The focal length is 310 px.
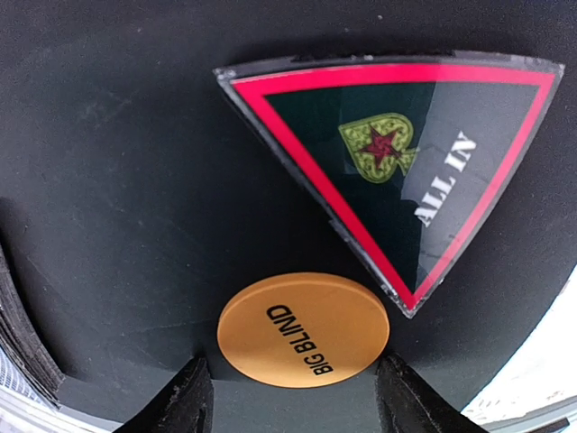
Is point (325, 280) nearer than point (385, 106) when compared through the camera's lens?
No

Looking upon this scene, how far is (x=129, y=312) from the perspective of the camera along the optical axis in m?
0.077

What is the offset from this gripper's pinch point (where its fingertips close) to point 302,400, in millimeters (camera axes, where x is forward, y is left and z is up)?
(6, -3, -16)

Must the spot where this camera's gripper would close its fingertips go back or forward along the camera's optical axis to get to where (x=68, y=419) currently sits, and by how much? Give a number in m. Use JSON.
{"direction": "forward", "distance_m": 0.040}

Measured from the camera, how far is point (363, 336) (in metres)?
0.077

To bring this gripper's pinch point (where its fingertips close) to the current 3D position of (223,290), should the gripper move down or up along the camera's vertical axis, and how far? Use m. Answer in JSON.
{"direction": "up", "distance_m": 0.034}

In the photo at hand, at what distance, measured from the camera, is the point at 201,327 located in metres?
0.079

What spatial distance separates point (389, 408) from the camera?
79 mm

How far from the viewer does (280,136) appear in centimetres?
4.7

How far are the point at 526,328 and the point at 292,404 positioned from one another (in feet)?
0.305

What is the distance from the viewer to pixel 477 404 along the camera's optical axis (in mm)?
114

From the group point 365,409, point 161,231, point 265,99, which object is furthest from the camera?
point 365,409

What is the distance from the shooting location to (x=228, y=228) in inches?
2.53

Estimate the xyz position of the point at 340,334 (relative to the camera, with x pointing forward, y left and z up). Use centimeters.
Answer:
(7.6, -1.3, -3.1)

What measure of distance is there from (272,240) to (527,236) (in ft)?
0.225

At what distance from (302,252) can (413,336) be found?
1.84 inches

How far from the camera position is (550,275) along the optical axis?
7.4 centimetres

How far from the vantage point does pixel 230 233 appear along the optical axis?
65 millimetres

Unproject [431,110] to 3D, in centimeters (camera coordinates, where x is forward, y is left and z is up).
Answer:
(4.3, -2.2, 1.6)

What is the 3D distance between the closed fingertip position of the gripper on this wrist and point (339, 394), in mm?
21

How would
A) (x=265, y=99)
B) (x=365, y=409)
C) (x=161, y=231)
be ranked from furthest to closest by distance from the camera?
(x=365, y=409) → (x=161, y=231) → (x=265, y=99)

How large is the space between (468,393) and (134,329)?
0.138 metres

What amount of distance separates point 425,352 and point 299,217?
6.5 cm

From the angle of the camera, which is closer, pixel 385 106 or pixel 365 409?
pixel 385 106

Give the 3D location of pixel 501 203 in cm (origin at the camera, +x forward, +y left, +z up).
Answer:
(6.2, -5.1, 0.3)

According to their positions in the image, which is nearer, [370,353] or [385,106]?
[385,106]
